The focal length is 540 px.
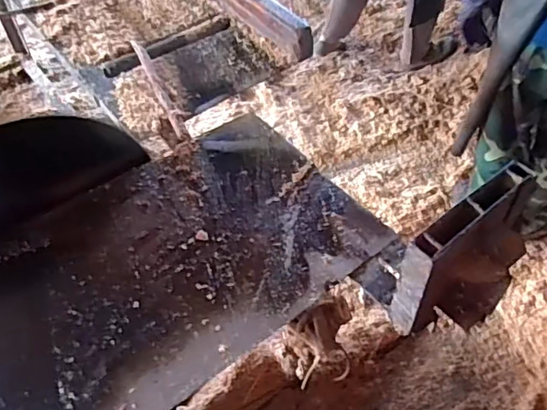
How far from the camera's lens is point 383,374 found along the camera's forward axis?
1.52m

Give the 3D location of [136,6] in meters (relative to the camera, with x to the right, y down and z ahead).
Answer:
(-0.330, -0.480, 1.312)

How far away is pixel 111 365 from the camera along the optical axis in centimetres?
73.8

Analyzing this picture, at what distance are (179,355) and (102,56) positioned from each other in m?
0.72

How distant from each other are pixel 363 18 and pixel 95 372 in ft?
7.96

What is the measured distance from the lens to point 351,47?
2621 millimetres

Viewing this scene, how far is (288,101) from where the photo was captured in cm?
233.1

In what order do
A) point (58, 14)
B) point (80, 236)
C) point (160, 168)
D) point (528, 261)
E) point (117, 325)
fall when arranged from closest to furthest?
point (117, 325), point (80, 236), point (160, 168), point (58, 14), point (528, 261)

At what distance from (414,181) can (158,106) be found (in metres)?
1.20

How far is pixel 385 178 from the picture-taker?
2.01 meters

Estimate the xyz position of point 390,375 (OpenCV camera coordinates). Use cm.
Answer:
(33.2, 48.3, 151.9)

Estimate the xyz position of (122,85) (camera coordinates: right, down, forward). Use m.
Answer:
(-0.309, -0.245, 1.113)

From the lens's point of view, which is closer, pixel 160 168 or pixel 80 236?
pixel 80 236

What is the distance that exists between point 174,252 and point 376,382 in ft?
2.94

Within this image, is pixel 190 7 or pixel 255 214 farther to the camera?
pixel 190 7

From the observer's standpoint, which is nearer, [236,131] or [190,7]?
[236,131]

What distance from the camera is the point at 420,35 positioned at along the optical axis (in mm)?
2261

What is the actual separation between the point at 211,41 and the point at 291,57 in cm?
19.4

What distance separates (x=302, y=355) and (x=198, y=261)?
0.43 meters

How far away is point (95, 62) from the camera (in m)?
1.17

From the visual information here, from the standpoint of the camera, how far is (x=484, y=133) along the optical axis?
4.830 feet

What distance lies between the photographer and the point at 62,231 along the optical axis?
0.88 metres

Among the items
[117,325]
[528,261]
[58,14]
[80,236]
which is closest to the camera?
[117,325]
